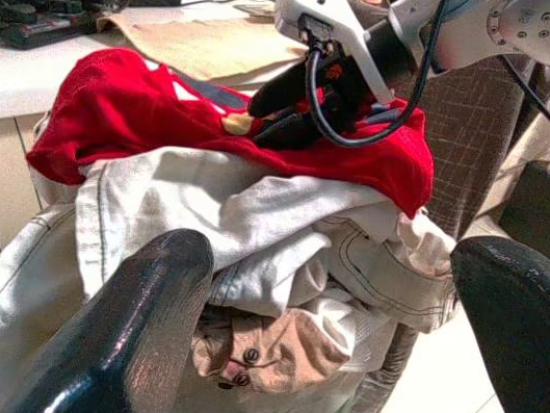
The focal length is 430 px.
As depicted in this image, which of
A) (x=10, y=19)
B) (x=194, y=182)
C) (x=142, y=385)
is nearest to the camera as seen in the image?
(x=142, y=385)

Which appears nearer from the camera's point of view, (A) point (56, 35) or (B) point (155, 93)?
(B) point (155, 93)

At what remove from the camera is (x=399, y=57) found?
0.917 feet

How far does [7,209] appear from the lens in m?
0.632

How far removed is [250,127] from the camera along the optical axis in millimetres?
315

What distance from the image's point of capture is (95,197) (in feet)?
0.791

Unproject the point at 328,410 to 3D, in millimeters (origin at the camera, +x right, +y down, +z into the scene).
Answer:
(41, 158, 326)

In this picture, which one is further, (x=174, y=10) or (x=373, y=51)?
(x=174, y=10)

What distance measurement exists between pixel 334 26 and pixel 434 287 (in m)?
0.192

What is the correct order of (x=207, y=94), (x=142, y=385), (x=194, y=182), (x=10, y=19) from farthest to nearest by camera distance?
1. (x=10, y=19)
2. (x=207, y=94)
3. (x=194, y=182)
4. (x=142, y=385)

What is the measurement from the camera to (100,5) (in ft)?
2.630

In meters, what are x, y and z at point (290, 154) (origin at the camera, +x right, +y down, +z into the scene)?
(0.010, -0.034, 0.276)

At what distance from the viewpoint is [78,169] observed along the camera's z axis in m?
0.283

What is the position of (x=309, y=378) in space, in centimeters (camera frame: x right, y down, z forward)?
(2.3, 11.5, 28.1)

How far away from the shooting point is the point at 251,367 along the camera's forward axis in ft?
0.872

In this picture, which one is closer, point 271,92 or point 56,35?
point 271,92

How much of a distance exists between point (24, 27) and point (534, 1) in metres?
0.732

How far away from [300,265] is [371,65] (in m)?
0.141

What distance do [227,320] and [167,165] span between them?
0.101 m

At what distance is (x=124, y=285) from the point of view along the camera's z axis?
0.232 feet

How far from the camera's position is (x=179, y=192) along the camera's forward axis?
25.3 centimetres

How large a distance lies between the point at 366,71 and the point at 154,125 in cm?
15.1

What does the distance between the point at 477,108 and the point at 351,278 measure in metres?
0.360
